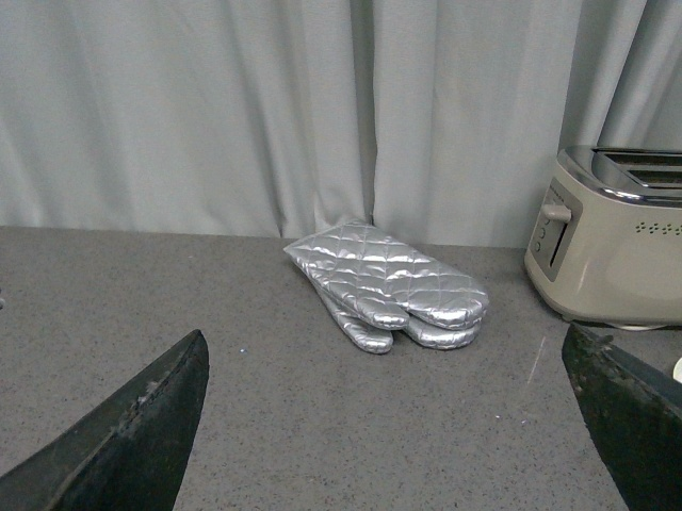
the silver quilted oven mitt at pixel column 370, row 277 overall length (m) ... 0.281
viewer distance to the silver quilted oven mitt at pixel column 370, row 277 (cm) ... 56.6
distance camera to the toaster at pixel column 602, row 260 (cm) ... 48.0
